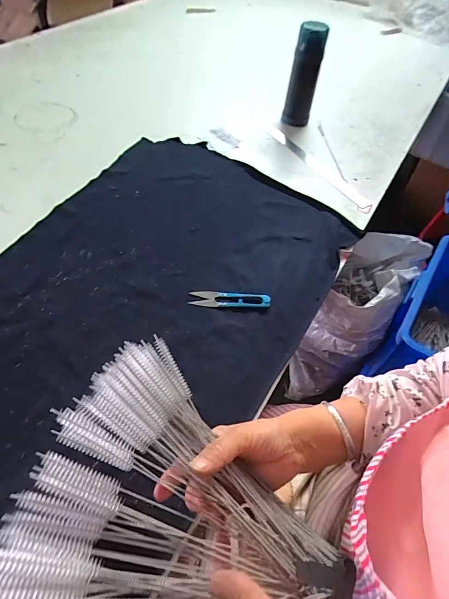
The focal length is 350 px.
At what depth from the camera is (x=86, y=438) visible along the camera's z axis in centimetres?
28.0

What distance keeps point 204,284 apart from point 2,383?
296 millimetres

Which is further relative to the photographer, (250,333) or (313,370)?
(313,370)

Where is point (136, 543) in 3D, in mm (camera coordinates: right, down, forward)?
(-67, 187, 266)

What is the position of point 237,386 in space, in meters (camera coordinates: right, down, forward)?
(0.017, 0.112, 0.448)

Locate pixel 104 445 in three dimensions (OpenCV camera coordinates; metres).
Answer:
(-0.098, 0.119, 0.283)

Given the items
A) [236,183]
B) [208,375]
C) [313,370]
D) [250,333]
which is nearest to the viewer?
[208,375]

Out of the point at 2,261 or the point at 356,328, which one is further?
the point at 356,328

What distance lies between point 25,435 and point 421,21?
1.648 metres

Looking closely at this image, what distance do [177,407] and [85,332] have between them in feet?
0.734

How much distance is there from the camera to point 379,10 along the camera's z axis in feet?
3.950

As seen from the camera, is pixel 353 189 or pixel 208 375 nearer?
pixel 208 375

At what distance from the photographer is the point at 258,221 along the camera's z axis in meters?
0.635

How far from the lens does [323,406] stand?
36.5 centimetres

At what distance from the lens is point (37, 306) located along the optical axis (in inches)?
19.70

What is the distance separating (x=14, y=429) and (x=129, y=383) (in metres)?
0.192

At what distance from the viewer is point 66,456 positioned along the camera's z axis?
26.7cm

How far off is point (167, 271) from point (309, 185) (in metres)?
0.383

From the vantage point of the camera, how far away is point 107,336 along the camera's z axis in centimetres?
47.7

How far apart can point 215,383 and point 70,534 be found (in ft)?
0.755

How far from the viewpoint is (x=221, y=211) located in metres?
0.643

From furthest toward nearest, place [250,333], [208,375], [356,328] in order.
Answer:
[356,328]
[250,333]
[208,375]

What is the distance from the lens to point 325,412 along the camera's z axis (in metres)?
0.359
